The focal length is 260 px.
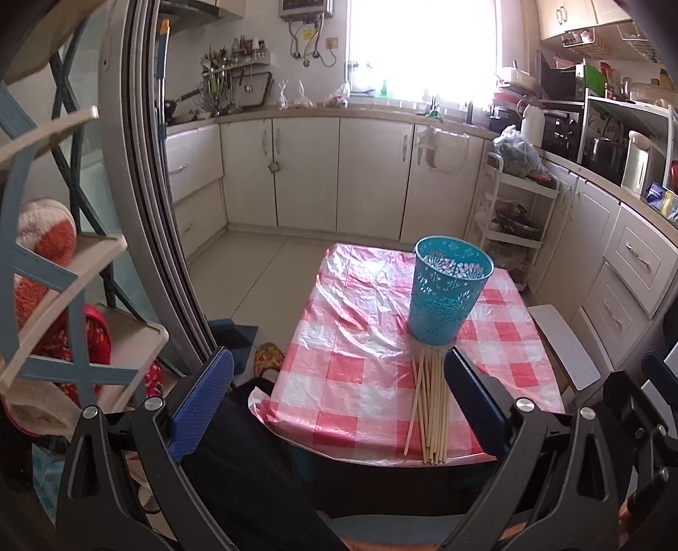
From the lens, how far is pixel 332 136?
3.909ft

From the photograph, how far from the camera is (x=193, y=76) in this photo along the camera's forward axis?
4.311 ft

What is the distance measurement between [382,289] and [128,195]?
51.2 centimetres

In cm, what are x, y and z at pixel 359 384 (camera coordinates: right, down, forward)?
(3.3, 16.3, 36.7)

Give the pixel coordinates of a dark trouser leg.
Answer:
(254, 466)

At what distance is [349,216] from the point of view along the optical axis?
144.2 cm

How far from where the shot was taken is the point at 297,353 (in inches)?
16.08

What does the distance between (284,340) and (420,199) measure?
96.3 cm

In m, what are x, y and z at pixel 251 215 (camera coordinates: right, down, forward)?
(-0.541, -0.376, 1.557)

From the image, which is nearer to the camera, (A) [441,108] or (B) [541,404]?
(B) [541,404]

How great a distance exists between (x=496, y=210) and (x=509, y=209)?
0.10 metres

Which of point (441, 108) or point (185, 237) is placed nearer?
point (185, 237)

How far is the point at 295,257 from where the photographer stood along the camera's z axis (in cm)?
143.2

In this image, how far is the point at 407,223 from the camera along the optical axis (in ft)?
4.54

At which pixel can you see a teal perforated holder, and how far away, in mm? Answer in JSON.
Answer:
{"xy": [448, 293], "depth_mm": 360}

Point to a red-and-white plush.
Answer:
(40, 237)

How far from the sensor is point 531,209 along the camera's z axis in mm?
1097

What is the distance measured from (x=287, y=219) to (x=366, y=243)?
1.629 feet

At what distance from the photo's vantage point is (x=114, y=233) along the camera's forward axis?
0.24 meters

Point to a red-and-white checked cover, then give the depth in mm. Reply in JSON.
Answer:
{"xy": [339, 373], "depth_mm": 382}

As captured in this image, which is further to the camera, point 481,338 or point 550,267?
point 550,267
